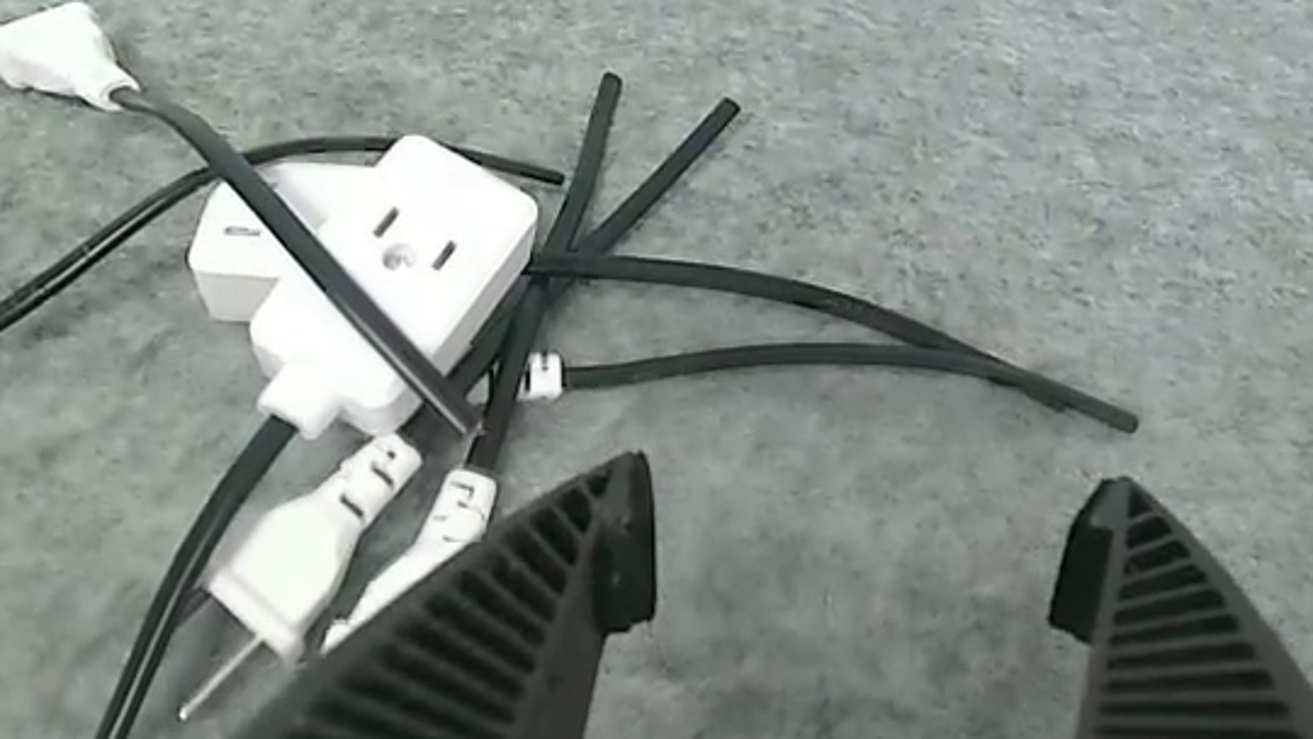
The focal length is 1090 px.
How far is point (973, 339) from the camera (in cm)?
26.0
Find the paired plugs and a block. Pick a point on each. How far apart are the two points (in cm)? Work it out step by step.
Paired plugs: at (339, 543), depth ≈ 18.6 cm
Block: at (387, 258), depth ≈ 19.5 cm
Offset across the image ≈ 4.8 cm
Depth offset = 19.5 − 18.6 = 0.9 cm
Distance = √(offset across the image² + depth offset²) = √(4.8² + 0.9²) = 4.9 cm
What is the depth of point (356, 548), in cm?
19.6
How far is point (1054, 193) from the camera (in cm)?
30.1
